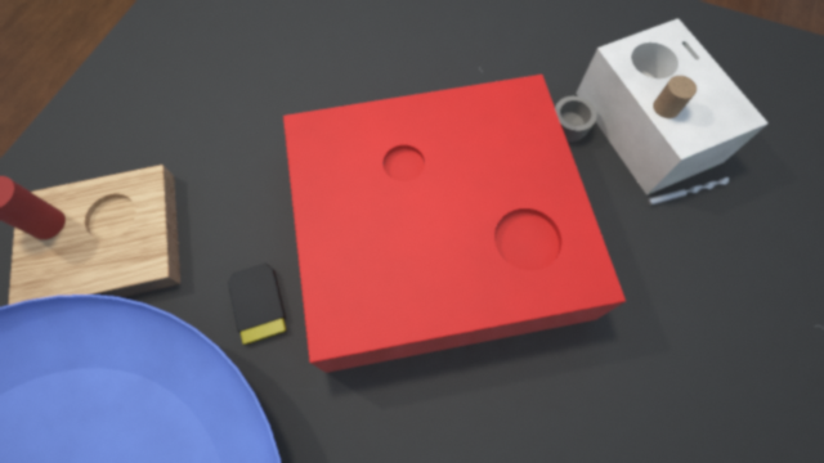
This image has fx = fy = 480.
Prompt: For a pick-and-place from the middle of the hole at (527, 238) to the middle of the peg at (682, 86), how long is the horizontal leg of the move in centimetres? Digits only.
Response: 13.8

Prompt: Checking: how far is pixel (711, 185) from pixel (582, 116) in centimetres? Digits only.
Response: 10.5

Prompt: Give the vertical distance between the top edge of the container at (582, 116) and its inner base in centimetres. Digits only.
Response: 1.4

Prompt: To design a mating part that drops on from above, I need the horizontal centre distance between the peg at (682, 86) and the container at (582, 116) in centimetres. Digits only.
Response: 5.2

